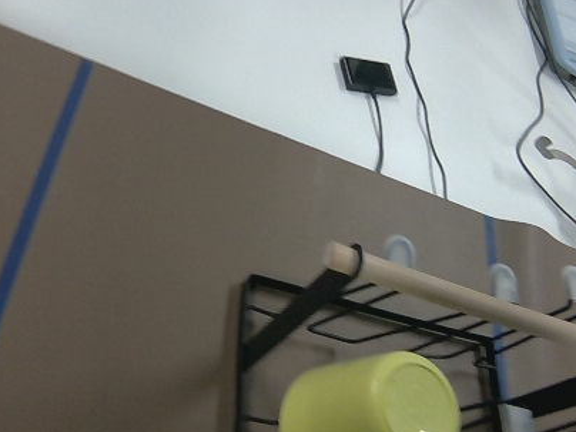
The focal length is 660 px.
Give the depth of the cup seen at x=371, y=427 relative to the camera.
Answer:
34 cm.
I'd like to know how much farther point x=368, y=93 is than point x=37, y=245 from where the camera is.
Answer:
28 cm.
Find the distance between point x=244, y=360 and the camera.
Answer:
47 cm.
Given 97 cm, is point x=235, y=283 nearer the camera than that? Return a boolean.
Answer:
True
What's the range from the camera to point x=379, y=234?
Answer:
57 cm.
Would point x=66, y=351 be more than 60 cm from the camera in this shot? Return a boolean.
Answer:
False
